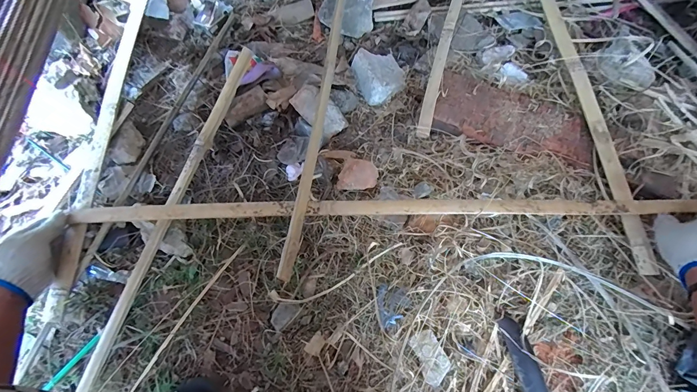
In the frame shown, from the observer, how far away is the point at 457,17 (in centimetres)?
69.0

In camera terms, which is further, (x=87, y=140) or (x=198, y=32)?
(x=198, y=32)

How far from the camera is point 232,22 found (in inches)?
28.15

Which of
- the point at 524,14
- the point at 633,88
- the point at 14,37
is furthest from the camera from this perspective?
the point at 524,14

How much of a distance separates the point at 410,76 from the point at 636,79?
394 millimetres

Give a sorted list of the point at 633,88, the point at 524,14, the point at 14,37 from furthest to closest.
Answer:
1. the point at 524,14
2. the point at 633,88
3. the point at 14,37

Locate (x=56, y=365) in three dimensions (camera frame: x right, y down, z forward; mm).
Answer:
(-436, 253, 508)

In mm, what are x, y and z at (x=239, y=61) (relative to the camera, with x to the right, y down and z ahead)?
(-206, -255, 643)

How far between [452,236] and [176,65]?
63.8cm

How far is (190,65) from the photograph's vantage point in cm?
70.3

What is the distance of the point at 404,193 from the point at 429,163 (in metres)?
0.075

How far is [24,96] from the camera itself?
19.75 inches

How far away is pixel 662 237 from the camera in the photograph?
0.453 m

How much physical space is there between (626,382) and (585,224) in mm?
222

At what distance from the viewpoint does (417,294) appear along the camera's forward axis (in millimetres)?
529

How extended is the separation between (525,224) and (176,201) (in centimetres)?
57.2

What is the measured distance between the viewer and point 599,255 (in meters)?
0.523

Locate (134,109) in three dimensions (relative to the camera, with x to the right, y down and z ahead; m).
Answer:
(-0.410, -0.167, 0.652)

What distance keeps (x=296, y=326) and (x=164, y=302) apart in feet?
0.711

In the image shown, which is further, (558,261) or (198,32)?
(198,32)

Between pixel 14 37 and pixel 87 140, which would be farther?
pixel 87 140

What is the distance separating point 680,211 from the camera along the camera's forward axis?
477 mm

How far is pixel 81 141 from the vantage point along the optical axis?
23.79 inches
